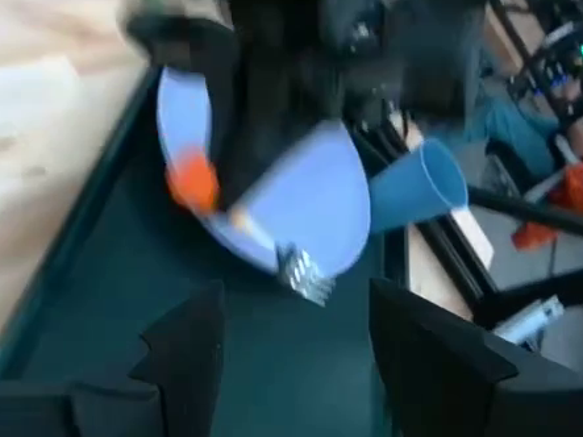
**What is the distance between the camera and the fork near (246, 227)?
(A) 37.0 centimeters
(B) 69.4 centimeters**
(A) 37.0 centimeters

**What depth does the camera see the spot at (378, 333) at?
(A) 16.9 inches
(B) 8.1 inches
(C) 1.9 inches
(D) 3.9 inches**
(D) 3.9 inches

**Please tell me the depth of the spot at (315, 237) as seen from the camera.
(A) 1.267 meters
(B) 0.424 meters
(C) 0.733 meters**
(B) 0.424 meters

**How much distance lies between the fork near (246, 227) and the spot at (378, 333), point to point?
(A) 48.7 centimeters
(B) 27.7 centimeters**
(B) 27.7 centimeters

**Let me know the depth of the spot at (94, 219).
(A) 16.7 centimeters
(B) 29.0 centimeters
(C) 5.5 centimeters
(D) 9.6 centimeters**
(B) 29.0 centimeters

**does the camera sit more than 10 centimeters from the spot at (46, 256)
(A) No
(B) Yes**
(B) Yes

